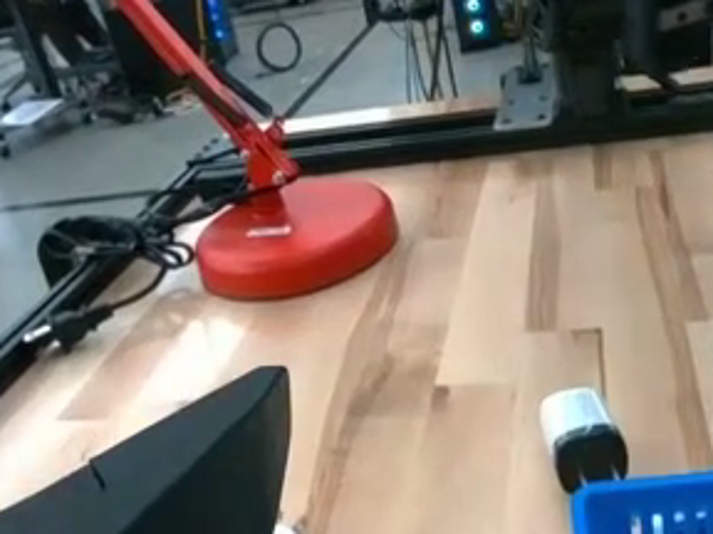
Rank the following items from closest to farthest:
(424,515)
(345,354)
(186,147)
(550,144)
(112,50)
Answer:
1. (424,515)
2. (345,354)
3. (550,144)
4. (186,147)
5. (112,50)

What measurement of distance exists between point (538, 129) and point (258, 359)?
12.95 inches

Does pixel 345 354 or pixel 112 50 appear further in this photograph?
pixel 112 50

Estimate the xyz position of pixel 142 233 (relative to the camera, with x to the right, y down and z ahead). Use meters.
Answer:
(-0.157, -0.025, 0.616)

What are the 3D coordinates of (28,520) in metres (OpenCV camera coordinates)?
(-0.026, 0.020, 0.067)

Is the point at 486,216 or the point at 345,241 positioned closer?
the point at 345,241

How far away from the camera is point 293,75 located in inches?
172.39

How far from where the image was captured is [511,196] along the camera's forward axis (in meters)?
0.606

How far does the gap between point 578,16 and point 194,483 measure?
0.605 m

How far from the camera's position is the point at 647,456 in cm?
33.6

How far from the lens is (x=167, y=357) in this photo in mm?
509

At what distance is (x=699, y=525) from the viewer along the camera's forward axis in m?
0.249

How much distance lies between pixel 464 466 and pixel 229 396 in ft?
0.921

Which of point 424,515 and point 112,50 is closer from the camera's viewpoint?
point 424,515

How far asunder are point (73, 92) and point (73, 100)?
0.261ft

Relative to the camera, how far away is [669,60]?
0.403m

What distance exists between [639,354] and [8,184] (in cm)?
399.6

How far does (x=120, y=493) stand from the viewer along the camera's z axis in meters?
0.071

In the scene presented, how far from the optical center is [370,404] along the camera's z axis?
416mm

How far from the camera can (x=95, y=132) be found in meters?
4.425

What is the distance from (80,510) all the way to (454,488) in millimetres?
296

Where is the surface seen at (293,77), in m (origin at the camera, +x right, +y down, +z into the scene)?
(-0.324, -1.010, 4.313)

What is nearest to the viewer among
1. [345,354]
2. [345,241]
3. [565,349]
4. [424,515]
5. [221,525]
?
[221,525]
